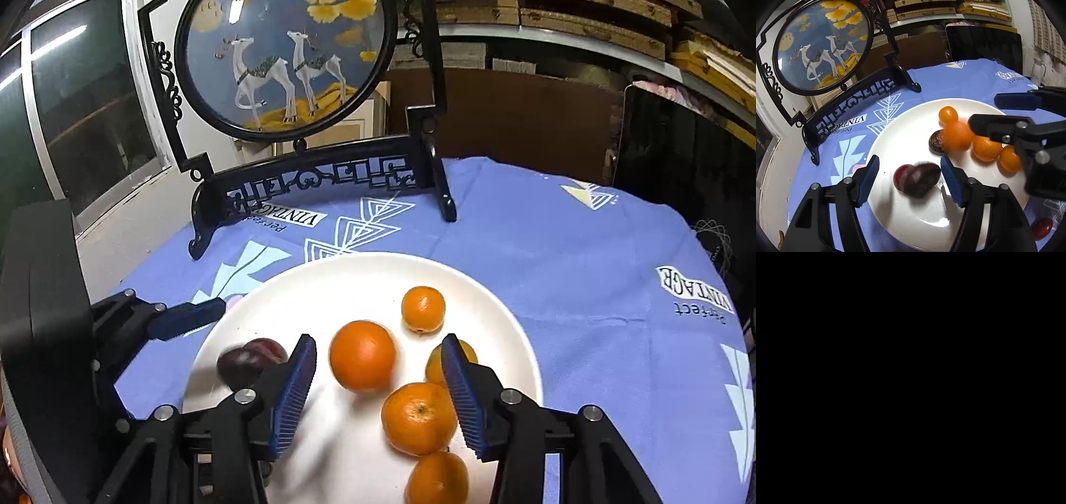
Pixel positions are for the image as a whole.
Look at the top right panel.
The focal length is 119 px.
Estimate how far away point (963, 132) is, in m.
0.13
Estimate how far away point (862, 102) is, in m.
0.35
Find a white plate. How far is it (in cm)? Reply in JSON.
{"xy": [911, 217], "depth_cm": 12.1}
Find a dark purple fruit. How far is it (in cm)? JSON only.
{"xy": [920, 180], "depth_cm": 11.4}
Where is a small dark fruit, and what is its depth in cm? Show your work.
Position in the image: (936, 143)
Opposite edges: (934, 131), (938, 155)
Size in the image = √((938 - 934)² + (155 - 131)²) = 24 px
Actual size ≈ 3.7 cm
Depth = focal length × actual size / size in the image = 119 × 3.7 / 24 = 18.3 cm
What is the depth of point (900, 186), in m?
0.13
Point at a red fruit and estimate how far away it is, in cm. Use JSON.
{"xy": [899, 177], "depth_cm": 13.4}
